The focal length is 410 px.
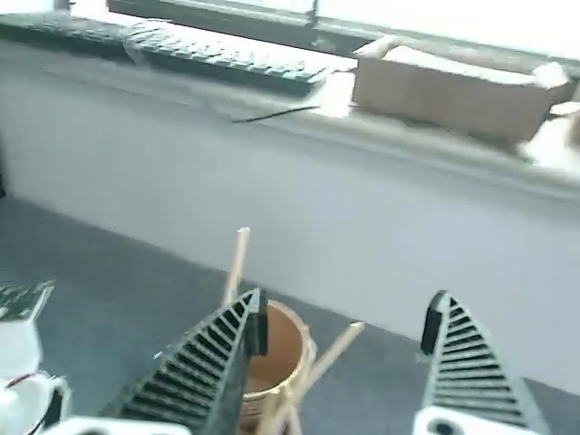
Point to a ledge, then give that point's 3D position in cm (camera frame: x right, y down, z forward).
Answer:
(272,99), at (-3.0, -13.0, 44.5)

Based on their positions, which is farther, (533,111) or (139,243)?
(139,243)

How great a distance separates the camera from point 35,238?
0.62m

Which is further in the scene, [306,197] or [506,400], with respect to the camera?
[306,197]

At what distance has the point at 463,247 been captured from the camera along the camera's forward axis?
46.7cm

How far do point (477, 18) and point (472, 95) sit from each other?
28.4 cm

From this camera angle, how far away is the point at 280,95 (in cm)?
44.3

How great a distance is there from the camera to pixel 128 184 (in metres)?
0.64

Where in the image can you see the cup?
[277,353]

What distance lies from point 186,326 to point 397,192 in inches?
11.88

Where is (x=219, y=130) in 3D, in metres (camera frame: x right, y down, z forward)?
(-0.103, -0.112, 0.524)

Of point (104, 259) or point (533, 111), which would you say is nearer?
point (533, 111)

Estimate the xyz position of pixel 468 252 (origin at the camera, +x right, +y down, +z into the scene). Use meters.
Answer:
(0.192, 0.039, 0.467)

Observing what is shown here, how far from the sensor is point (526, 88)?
35.5 centimetres

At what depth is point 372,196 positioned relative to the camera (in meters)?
0.48

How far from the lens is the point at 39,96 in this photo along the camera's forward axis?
625 mm

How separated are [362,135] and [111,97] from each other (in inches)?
14.18

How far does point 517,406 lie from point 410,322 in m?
0.49

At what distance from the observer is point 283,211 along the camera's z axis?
0.54 meters
